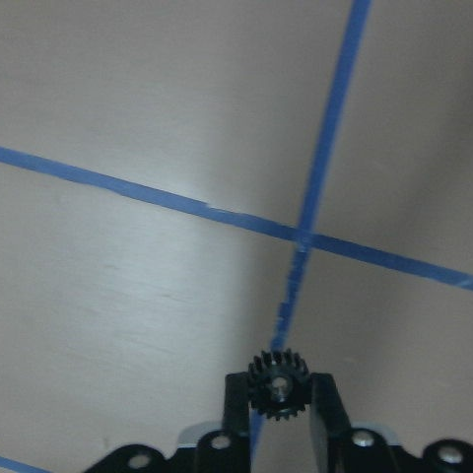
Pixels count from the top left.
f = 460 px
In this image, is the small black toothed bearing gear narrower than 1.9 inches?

yes

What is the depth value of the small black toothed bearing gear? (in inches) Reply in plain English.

The distance from the camera to the small black toothed bearing gear is 5.9 inches.

